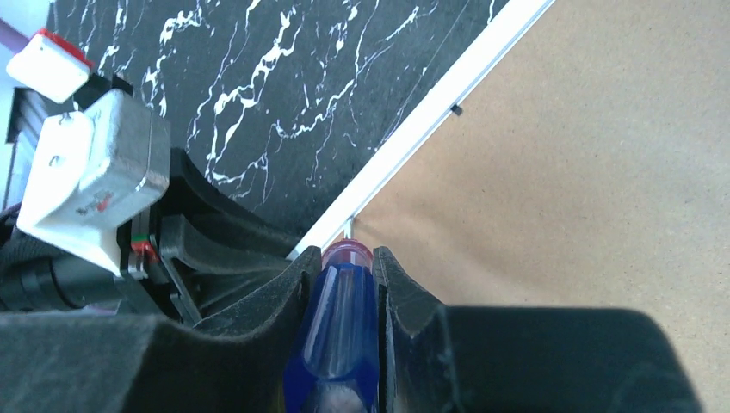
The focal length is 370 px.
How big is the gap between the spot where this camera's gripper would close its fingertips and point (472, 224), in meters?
0.10

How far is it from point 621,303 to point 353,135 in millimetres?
187

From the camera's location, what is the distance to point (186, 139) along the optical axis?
1.178ft

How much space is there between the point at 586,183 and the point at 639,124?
3.5 centimetres

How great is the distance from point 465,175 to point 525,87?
56mm

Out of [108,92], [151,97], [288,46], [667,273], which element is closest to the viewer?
[108,92]

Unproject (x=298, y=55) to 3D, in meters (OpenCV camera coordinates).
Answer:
(-0.051, -0.118, 0.283)

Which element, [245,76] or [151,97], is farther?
[151,97]

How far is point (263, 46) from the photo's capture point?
11.78 inches

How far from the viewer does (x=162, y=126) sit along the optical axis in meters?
0.15

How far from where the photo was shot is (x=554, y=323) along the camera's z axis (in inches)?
1.32

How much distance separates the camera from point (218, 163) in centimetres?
33.9

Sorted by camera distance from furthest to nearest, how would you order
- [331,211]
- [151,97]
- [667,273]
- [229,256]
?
[151,97]
[331,211]
[229,256]
[667,273]

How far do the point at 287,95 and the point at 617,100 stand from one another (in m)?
0.22

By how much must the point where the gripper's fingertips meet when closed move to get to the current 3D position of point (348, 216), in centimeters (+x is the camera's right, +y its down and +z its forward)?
(-0.4, -1.4, 10.7)

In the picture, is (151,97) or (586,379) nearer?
(586,379)

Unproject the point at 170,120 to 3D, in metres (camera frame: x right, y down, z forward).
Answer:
(-0.195, -0.090, 0.370)

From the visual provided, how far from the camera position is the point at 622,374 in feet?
0.10

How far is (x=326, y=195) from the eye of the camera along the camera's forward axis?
0.919ft

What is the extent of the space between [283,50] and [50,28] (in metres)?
0.41

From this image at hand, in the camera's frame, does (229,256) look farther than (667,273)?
Yes

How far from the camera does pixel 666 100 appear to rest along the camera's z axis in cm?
16.9

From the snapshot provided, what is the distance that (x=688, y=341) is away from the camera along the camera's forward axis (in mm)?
172

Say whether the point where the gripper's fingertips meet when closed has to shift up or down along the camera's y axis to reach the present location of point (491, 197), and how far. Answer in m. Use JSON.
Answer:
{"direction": "up", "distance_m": 0.025}

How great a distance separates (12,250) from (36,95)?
0.49 m

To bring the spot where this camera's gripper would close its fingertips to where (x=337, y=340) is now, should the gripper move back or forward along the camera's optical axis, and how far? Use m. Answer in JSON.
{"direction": "back", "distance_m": 0.044}

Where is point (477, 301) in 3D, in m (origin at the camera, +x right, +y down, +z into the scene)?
(0.066, 0.054, 0.220)
